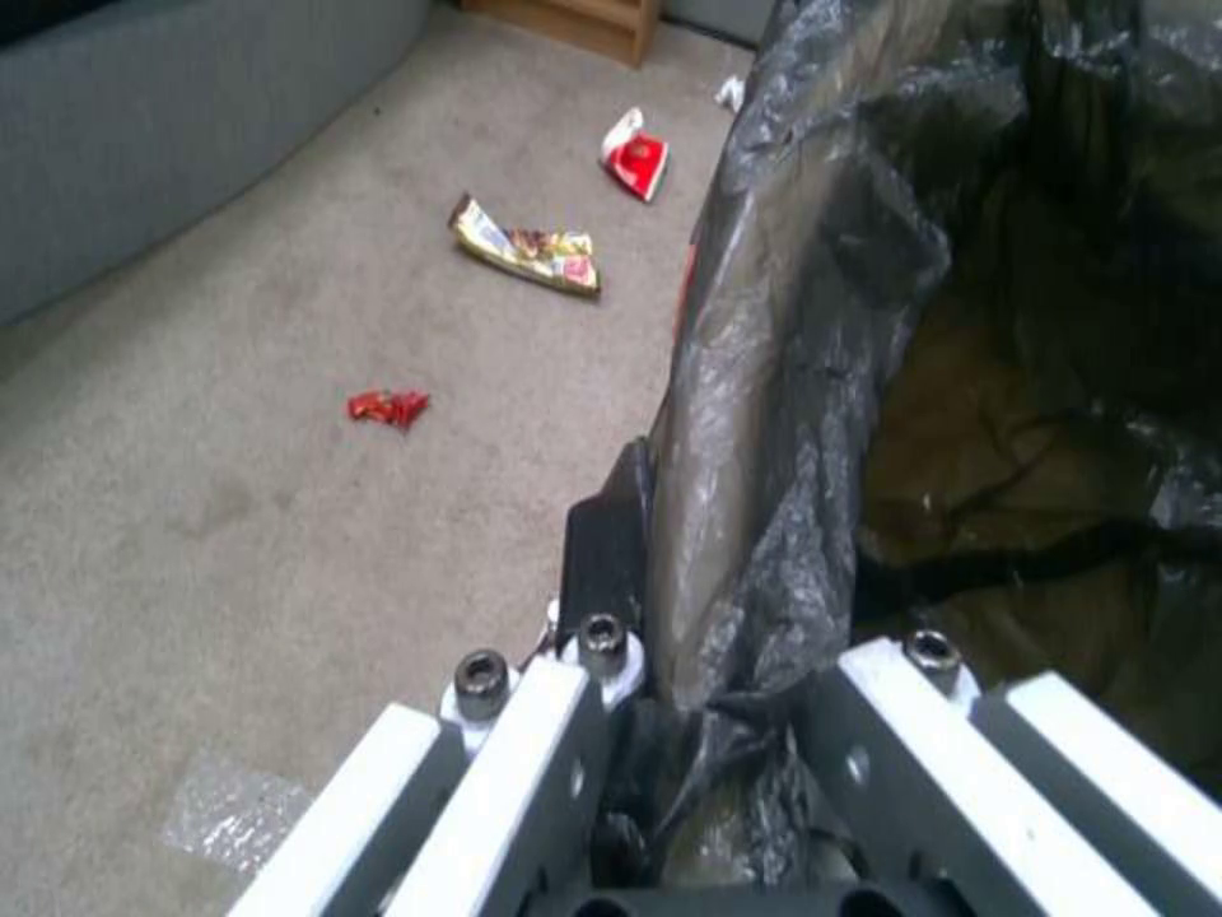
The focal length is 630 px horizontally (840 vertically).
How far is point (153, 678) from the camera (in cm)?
41.2
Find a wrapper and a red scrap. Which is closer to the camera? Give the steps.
Wrapper: pixel (525, 247), depth ≈ 79.9 cm
Red scrap: pixel (388, 406), depth ≈ 61.5 cm
Depths: 61.5 < 79.9
Answer: red scrap
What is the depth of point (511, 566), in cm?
52.2
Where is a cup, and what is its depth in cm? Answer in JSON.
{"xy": [637, 156], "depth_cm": 98.8}
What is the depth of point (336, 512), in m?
0.52
